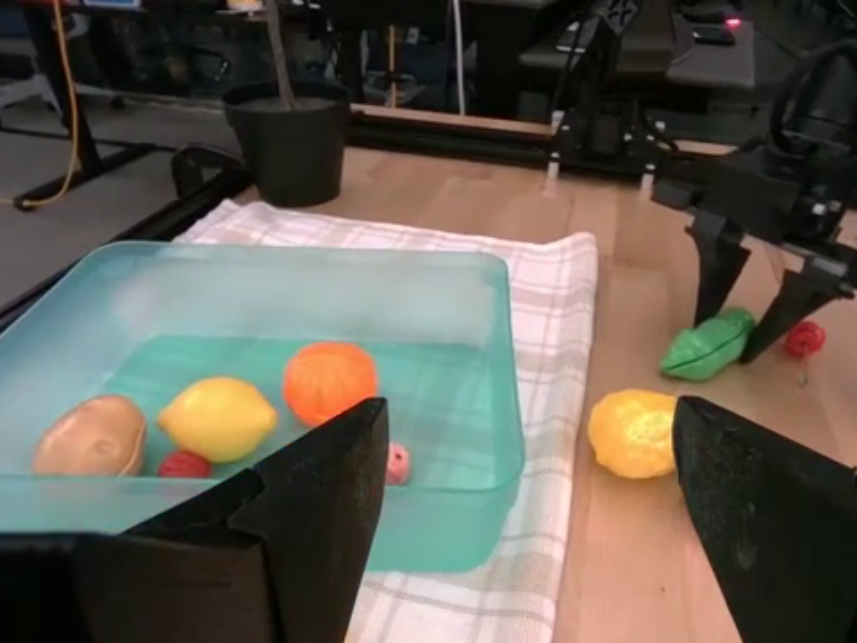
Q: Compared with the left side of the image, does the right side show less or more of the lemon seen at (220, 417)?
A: less
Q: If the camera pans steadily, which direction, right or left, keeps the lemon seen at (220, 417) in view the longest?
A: left
